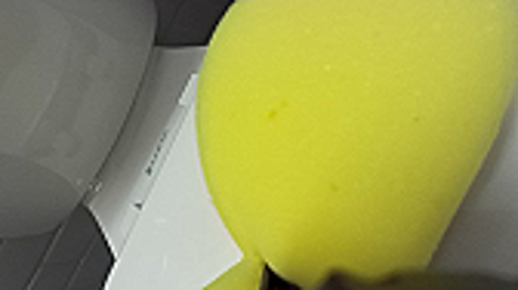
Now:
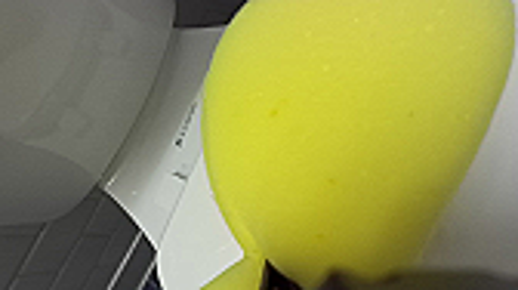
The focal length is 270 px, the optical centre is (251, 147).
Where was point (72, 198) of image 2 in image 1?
[58, 216]
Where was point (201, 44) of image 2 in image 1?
[175, 68]
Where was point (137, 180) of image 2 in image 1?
[109, 206]
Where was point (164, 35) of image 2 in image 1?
[144, 56]
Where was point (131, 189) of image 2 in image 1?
[104, 215]
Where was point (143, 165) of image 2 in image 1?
[115, 191]
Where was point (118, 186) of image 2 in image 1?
[95, 209]
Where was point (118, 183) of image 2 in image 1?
[95, 206]
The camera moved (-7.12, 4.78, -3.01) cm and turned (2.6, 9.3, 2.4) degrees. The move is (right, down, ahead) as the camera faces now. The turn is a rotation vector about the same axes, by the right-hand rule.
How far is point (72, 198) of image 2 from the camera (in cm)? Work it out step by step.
Same point in image 1: (58, 216)
Lens distortion: small
Without the rotation = (58, 216) rotated by (-2.6, -9.3, -2.4) degrees = (-17, 251)
Parallax in x = -17 - 72 = -89 px
Pixels from centre = -17 - 251 = -268 px
Depth = (focal length · move right - pixels from centre · move ahead) / parallax = (270 · (-7.12) - (-268) · (-3.01)) / (-89) = (-1922.4 - 806.68) / (-89) = -2729.08 / (-89) = 30.7 cm
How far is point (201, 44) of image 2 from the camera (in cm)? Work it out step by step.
Same point in image 1: (175, 68)
Lens distortion: small
Without the rotation = (175, 68) rotated by (-2.6, -9.3, -2.4) degrees = (123, 81)
Parallax in x = 123 - 201 = -78 px
Pixels from centre = 123 - 251 = -128 px
Depth = (focal length · move right - pixels from centre · move ahead) / parallax = (270 · (-7.12) - (-128) · (-3.01)) / (-78) = (-1922.4 - 385.28) / (-78) = -2307.68 / (-78) = 29.6 cm
